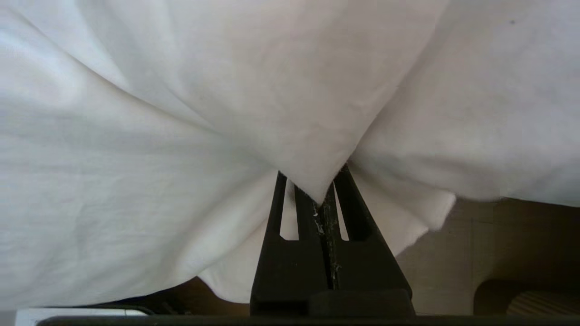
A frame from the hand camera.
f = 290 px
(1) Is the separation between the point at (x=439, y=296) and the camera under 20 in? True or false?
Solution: False
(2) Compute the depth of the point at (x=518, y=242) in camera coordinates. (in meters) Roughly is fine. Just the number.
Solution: 0.64
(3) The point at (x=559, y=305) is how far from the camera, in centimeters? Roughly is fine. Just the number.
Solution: 49
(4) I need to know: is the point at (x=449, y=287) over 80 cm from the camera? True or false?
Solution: False
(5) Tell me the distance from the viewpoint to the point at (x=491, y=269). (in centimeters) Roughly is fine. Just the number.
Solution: 64
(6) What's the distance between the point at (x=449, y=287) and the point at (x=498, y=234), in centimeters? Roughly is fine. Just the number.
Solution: 16
